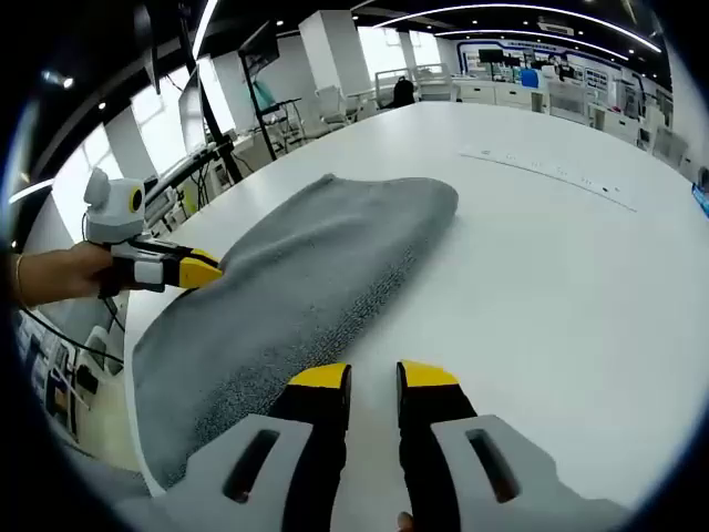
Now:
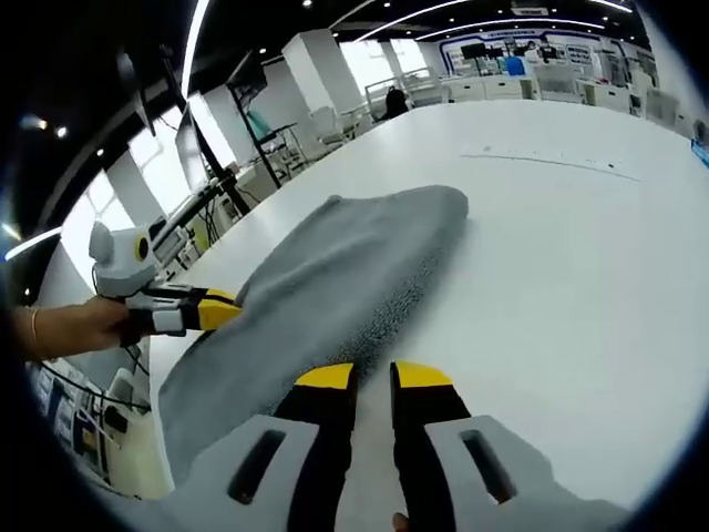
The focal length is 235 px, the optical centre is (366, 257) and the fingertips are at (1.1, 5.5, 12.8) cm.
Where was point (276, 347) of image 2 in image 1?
[260, 311]
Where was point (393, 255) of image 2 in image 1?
[381, 239]
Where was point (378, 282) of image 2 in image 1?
[364, 262]
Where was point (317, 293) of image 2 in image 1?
[302, 265]
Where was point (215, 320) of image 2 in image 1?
[195, 279]
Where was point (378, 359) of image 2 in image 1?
[357, 336]
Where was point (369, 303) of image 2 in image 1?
[353, 281]
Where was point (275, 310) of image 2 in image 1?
[258, 277]
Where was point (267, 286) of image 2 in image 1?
[253, 253]
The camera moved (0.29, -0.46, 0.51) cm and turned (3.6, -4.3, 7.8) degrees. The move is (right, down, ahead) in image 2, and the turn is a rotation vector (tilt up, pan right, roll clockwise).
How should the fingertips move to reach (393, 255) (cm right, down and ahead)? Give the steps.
Match in image 1: (381, 239)
Lens distortion: small
Corrected for the turn = (381, 239) rotated by (-3.6, 4.3, -7.8) degrees = (397, 251)
Disparity in x = 397 - 393 = 4 px, too small to triangulate
Depth ≈ 16.4 cm
Right of the camera = (x - centre x) · depth / focal length = (393 - 366) · 16.4 / 235 = 1.9 cm
Down from the camera = (y - centre y) · depth / focal length = (255 - 257) · 16.4 / 235 = -0.1 cm
From the fingertips = (right, down, depth) - fingertips = (1.9, -0.1, 16.4) - (1.1, 5.5, 12.8) = (0.8, -5.6, 3.6) cm
Would closing now pinch that exact spot? no
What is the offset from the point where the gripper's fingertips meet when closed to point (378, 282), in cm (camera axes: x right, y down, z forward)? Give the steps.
Match in image 1: (364, 262)
Lens distortion: small
Corrected for the turn = (364, 262) rotated by (-3.6, 4.3, -7.8) degrees = (383, 276)
Disparity in y = 276 - 282 = -6 px, too small to triangulate
Depth ≈ 15.1 cm
Right of the camera = (x - centre x) · depth / focal length = (378 - 366) · 15.1 / 235 = 0.8 cm
Down from the camera = (y - centre y) · depth / focal length = (282 - 257) · 15.1 / 235 = 1.6 cm
From the fingertips = (right, down, depth) - fingertips = (0.8, 1.6, 15.1) - (1.1, 5.5, 12.8) = (-0.3, -3.9, 2.3) cm
Would closing now pinch that exact spot? no
